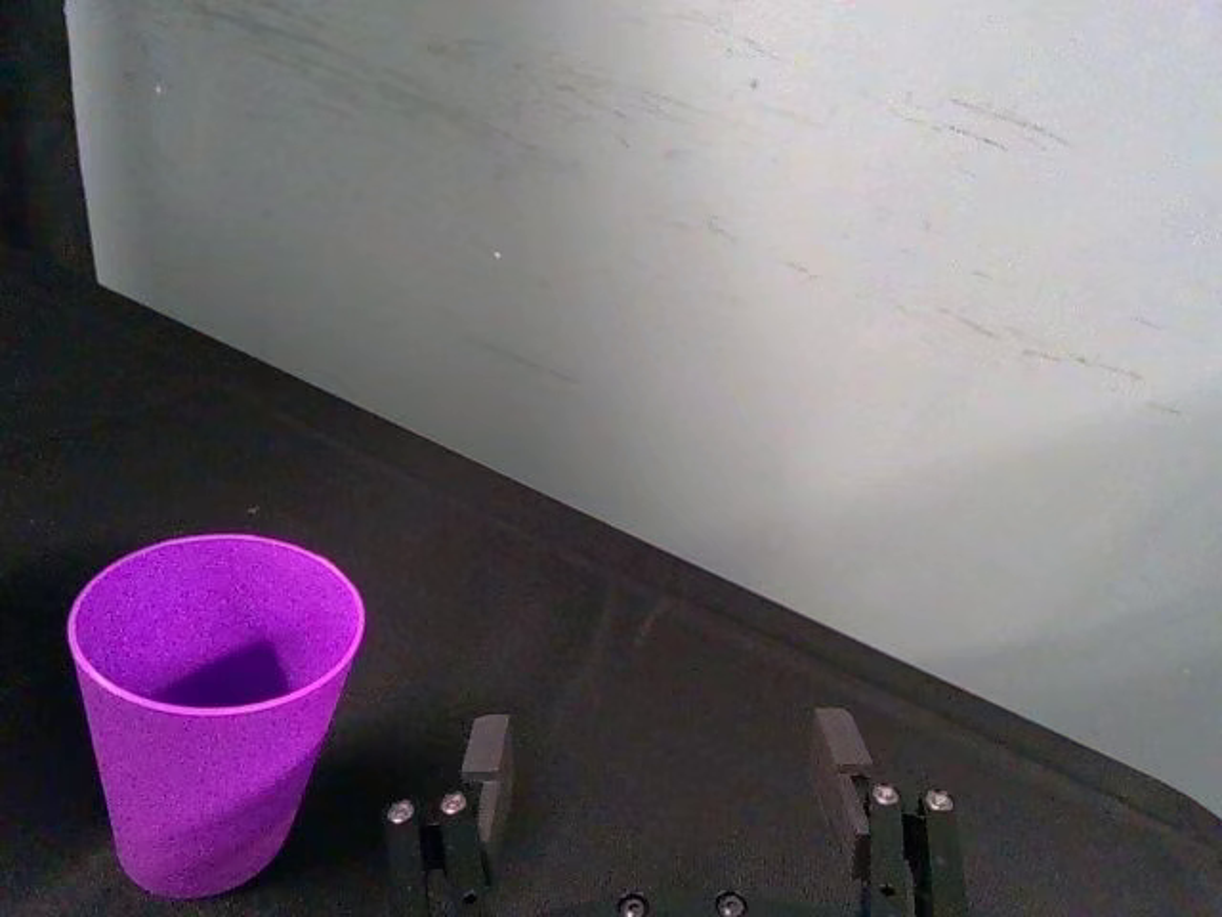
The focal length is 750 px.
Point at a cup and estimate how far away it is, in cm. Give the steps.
Pixel: (214, 644)
Edge pixels: (195, 536), (270, 860)
Size in pixels = sqrt((270 - 195)**2 + (860 - 536)**2) = 333 px
True size ~ 9.7 cm
Distance = focal length * true size / size in pixels = 750 * 9.7 / 333 = 21.8 cm
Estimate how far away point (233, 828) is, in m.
0.189
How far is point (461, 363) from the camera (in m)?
0.765
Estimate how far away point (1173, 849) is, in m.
0.348
